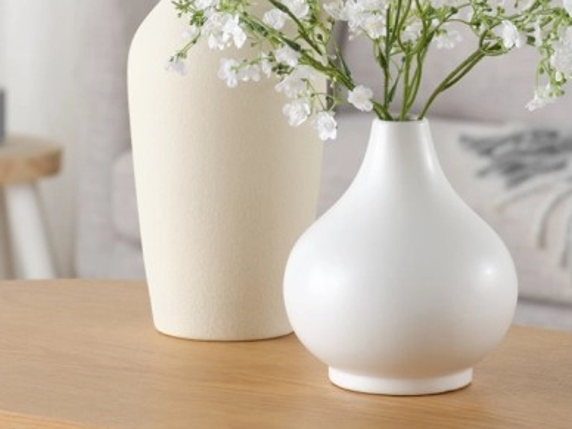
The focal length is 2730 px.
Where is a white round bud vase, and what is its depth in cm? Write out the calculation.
Pixel: (401, 276)
Edge pixels: (398, 123), (401, 394)
Size in pixels = √((401 − 398)² + (394 − 123)²) = 271 px
True size ≈ 19.6 cm
Distance = focal length × true size ÷ size in pixels = 2730 × 19.6 ÷ 271 = 197.4 cm
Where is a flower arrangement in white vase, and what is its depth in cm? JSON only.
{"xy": [398, 201], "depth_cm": 198.6}
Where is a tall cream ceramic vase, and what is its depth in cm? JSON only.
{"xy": [217, 171], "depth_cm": 211.2}
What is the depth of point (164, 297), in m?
2.161
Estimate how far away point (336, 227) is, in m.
1.992
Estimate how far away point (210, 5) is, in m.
1.995
